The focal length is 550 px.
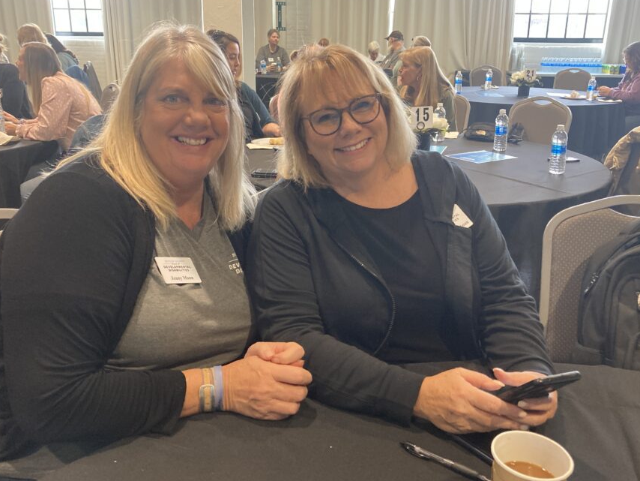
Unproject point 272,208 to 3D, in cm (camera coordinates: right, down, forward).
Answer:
(-11, -7, 130)

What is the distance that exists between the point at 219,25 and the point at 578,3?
733cm

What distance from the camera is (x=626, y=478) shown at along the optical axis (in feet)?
2.68

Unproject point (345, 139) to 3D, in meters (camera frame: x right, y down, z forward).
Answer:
(0.06, -0.24, 1.33)

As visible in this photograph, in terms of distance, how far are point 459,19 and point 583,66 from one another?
7.29 ft

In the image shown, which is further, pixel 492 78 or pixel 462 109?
pixel 492 78

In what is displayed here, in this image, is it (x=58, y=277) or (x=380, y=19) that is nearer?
(x=58, y=277)

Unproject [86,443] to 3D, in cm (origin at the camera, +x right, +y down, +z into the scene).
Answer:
(-43, 38, 103)

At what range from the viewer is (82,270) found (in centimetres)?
98

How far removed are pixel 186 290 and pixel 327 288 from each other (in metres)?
0.31

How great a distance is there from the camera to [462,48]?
9262 mm

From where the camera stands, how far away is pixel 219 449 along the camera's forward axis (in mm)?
861

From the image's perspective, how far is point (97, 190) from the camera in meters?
1.05

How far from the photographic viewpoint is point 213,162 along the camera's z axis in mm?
1268

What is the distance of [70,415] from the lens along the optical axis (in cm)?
95

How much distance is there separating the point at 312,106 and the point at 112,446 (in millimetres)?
850

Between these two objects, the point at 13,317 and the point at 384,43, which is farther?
the point at 384,43

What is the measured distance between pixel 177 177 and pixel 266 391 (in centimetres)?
53

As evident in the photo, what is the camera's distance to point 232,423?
0.94 m

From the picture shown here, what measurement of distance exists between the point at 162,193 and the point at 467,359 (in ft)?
2.66

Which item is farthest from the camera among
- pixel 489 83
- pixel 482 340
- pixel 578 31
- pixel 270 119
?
pixel 578 31

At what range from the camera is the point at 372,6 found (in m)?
9.15

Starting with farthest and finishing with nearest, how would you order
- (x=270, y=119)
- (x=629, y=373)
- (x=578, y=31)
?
(x=578, y=31) > (x=270, y=119) > (x=629, y=373)
